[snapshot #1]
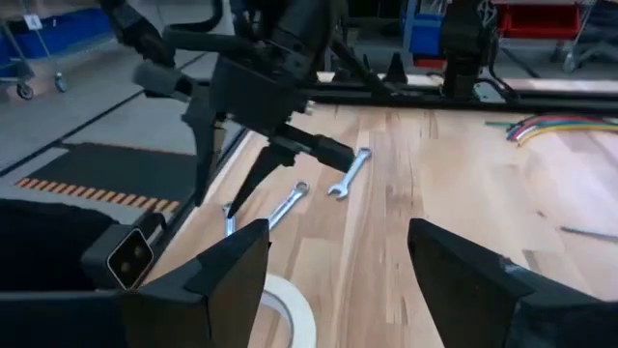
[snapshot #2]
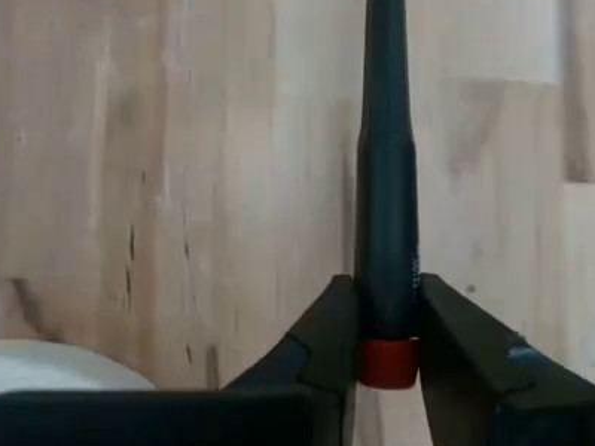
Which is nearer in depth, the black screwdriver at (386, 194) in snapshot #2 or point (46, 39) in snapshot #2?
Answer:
black screwdriver at (386, 194) in snapshot #2
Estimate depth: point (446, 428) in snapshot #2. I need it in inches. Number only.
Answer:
3.1
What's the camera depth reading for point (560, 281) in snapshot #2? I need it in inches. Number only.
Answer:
5.5
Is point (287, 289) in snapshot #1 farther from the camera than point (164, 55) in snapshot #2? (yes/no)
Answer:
Yes
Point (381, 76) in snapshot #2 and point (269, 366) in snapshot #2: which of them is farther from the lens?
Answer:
point (381, 76) in snapshot #2
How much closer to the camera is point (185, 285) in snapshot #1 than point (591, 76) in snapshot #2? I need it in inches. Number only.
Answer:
3.3
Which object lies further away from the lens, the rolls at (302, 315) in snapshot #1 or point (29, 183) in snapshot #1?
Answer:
point (29, 183) in snapshot #1
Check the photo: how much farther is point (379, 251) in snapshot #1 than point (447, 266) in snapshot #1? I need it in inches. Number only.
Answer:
9.2
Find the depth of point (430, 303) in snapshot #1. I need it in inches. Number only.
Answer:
3.5
